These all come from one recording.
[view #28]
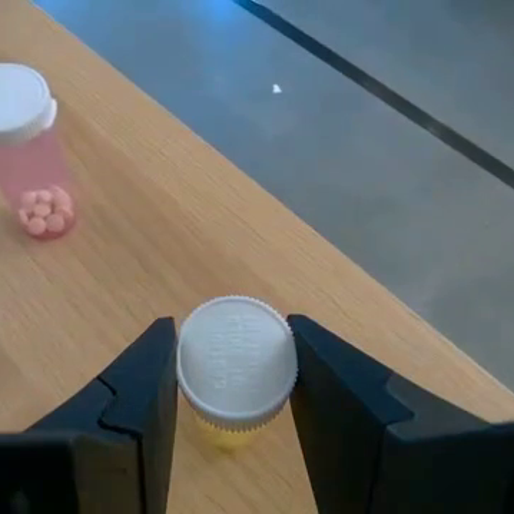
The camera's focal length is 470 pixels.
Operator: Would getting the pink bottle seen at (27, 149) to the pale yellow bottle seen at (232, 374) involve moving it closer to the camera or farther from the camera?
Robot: Closer.
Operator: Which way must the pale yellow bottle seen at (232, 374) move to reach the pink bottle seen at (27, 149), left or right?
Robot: Left.
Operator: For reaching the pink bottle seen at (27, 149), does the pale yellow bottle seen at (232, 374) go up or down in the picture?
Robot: Up.
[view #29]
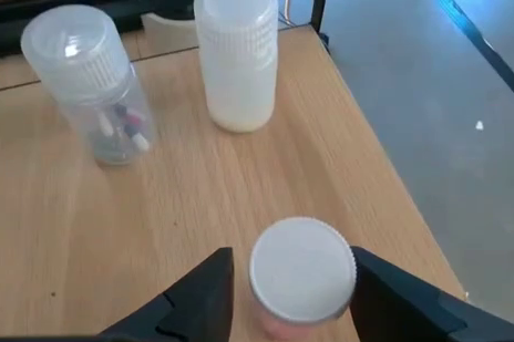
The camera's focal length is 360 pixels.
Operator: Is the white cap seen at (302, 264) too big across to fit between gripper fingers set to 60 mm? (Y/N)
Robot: N.
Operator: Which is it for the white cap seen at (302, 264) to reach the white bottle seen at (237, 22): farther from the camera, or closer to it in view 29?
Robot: Farther.
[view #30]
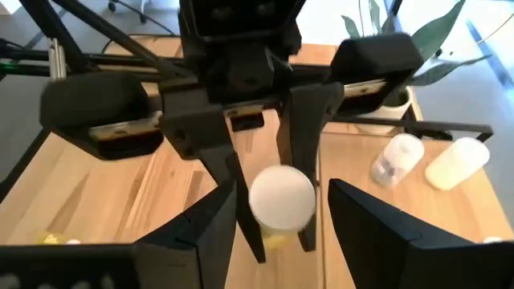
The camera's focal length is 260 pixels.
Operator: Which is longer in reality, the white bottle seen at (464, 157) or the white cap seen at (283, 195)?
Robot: The white bottle.
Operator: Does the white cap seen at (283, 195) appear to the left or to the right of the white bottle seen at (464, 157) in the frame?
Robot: Left.
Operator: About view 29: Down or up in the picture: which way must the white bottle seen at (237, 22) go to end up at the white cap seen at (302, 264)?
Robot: Down.
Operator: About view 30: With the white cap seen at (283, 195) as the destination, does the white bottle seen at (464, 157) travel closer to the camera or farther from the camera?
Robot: Closer.
